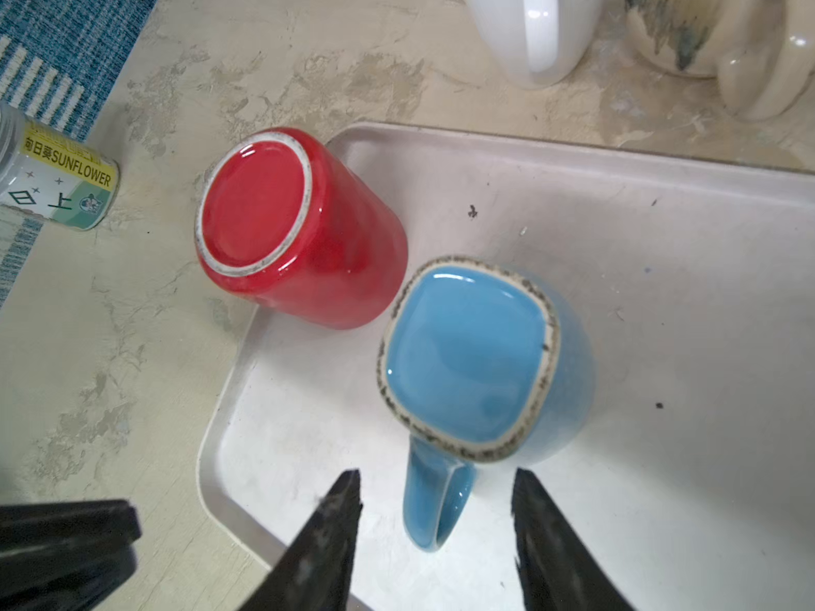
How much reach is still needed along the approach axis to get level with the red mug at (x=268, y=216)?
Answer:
10.2 cm forward.
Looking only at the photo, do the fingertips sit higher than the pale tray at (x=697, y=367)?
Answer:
No.
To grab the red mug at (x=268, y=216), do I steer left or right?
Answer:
Looks like left.
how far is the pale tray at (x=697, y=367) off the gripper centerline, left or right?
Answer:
That's 12.4 cm right.
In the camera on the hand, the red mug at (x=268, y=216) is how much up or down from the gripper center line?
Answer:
Looks like 4.6 cm up.
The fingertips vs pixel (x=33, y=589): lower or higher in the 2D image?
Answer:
The fingertips are higher in the 2D image.
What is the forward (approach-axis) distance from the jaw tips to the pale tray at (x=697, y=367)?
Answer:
About 7.4 cm, forward only.
